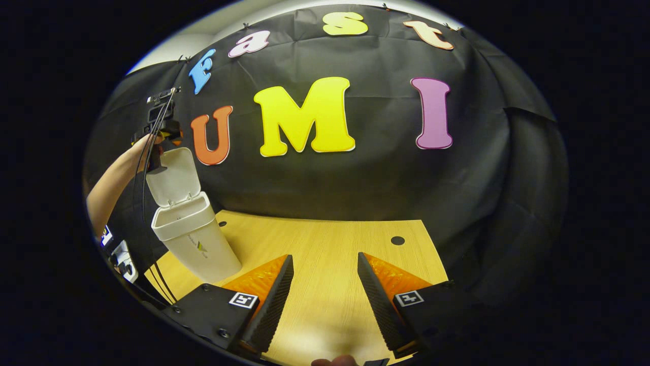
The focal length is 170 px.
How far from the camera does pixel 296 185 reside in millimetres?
615

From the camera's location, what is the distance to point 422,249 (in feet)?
1.543

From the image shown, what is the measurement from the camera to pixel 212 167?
64.3 cm

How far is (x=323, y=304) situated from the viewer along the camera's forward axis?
0.322 m

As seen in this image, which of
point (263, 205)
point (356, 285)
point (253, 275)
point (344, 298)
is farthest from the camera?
point (263, 205)

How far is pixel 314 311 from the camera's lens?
0.987 ft

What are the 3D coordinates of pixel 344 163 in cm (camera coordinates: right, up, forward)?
(6.0, 9.5, 53.8)

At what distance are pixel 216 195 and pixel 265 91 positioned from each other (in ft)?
2.047

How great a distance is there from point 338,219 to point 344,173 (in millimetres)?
253

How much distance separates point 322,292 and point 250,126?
689mm

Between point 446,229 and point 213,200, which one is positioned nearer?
point 446,229

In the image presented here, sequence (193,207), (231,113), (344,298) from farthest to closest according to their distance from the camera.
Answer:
(231,113) → (193,207) → (344,298)

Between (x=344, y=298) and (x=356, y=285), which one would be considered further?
(x=356, y=285)

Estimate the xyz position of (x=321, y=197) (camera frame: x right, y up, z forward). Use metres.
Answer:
(-0.018, -0.040, 0.628)

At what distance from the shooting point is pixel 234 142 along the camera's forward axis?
22.83 inches

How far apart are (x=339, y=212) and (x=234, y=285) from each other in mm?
596

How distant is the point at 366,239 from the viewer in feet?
1.870

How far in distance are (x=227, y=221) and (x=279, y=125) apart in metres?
0.608

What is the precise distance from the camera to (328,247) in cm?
54.8

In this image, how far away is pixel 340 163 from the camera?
0.540m

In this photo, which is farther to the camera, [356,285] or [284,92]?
[284,92]

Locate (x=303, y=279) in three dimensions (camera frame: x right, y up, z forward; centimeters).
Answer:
(-6.7, -31.0, 41.2)

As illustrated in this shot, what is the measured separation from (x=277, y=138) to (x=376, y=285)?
0.573 m
